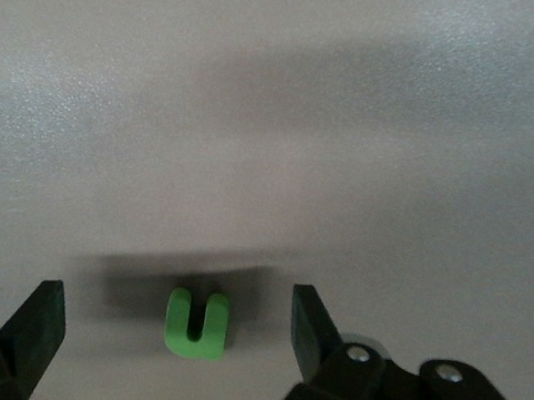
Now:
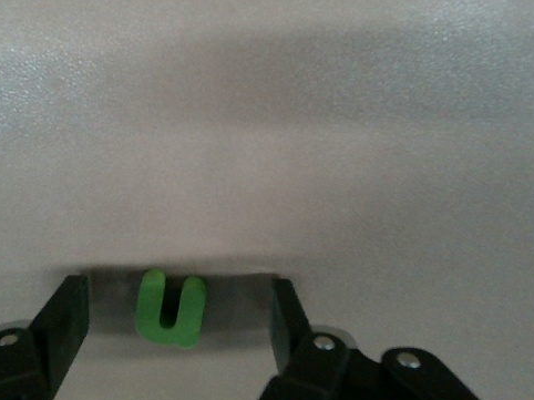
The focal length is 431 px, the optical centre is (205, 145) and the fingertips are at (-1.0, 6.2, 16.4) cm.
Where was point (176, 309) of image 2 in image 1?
[201, 324]
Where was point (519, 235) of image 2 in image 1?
[521, 248]
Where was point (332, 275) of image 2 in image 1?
[348, 285]
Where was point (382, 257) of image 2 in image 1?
[393, 272]
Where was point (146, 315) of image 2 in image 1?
[174, 329]
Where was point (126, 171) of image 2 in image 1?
[147, 185]
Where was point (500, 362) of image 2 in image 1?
[512, 371]
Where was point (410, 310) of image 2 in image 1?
[422, 322]
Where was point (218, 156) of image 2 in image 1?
[234, 169]
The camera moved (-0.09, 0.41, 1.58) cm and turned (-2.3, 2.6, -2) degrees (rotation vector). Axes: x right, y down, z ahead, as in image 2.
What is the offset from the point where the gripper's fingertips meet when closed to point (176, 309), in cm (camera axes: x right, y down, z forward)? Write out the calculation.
Same point in image 1: (201, 324)
Lens distortion: small
Corrected for the turn = (201, 324) rotated by (2.3, -2.6, 2) degrees = (176, 304)
Disparity in y = 304 - 309 = -5 px, too small to triangulate
Depth: about 15.8 cm
Right of the camera = (x - centre x) * depth / focal length = (176 - 205) * 15.8 / 431 = -1.1 cm
Down from the camera = (y - centre y) * depth / focal length = (309 - 145) * 15.8 / 431 = 6.0 cm
From the fingertips = (right, down, depth) - fingertips = (-1.1, 6.0, 15.8) - (-1.0, 6.2, 16.4) = (-0.1, -0.2, -0.6) cm
Would the fingertips close on that exact spot? yes
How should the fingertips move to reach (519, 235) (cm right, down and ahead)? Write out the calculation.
Same point in image 1: (521, 248)
Lens distortion: small
Corrected for the turn = (521, 248) rotated by (2.3, -2.6, 2) degrees = (486, 237)
Disparity in x = 486 - 519 = -33 px
Pixels from centre = 486 - 205 = 281 px
Depth = (focal length * move right - pixels from centre * move ahead) / disparity = (431 * (-0.09) - 281 * 1.58) / (-33) = (-38.79 - 443.98) / (-33) = -482.77 / (-33) = 14.6 cm
Right of the camera: about 10.8 cm
Down from the camera: about 3.1 cm
From the fingertips = (right, down, depth) - fingertips = (10.8, 3.1, 14.6) - (-1.0, 6.2, 16.4) = (11.8, -3.1, -1.8) cm
Would the fingertips close on that exact spot? no
